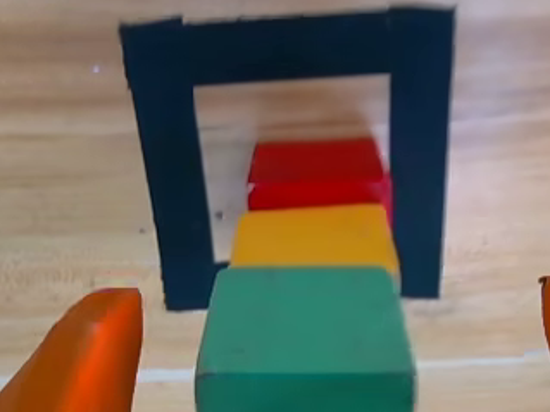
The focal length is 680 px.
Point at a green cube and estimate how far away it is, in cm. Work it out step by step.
Position in the image: (306, 368)
Opposite edges: (197, 376), (414, 376)
Size in pixels = 414 − 197 = 217 px
Physical size ≈ 3.9 cm
Distance = focal length × physical size / size in pixels = 680 × 3.9 / 217 = 12.2 cm
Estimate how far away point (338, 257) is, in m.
0.161
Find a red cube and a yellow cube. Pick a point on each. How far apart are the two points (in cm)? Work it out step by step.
Red cube: pixel (331, 171), depth ≈ 19.7 cm
Yellow cube: pixel (343, 235), depth ≈ 17.1 cm
Difference across the image ≈ 2.0 cm
Depth difference = 19.7 − 17.1 = 2.6 cm
Straight-line distance = √(difference across the image² + depth difference²) = √(2.0² + 2.6²) = 3.3 cm
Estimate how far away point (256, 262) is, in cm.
16.0
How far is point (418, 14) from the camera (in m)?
0.205
